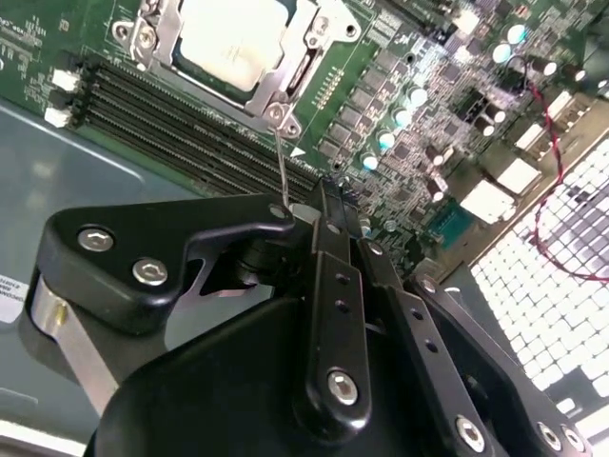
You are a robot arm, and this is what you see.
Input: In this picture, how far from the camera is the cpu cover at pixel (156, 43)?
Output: about 17.7cm
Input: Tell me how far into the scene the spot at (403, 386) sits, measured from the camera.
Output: about 7.6cm
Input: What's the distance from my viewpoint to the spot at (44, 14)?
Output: about 17.7cm
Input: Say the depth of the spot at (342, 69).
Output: about 18.6cm
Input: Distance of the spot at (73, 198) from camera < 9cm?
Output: no
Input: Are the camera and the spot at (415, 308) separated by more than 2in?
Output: yes
